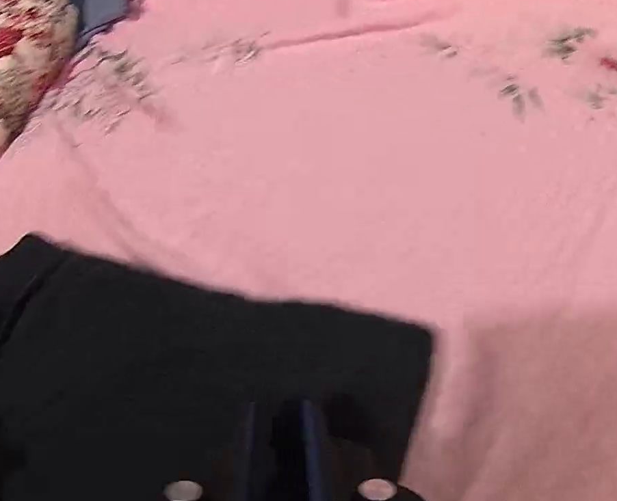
[request] Can you estimate how far the pants near (150,351) is from the spot at pixel (585,30)? Tell me briefly.
[reply] It comes to 40.6 centimeters.
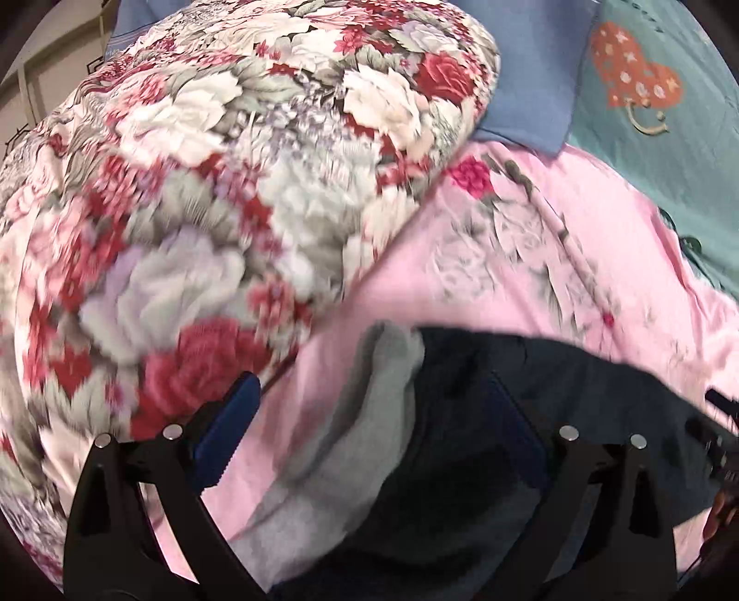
[request] Can you estimate how far the blue pillow near (531,93) is from the spot at pixel (386,285)? Tell me briefly.
[reply] It comes to 33.0 centimeters.
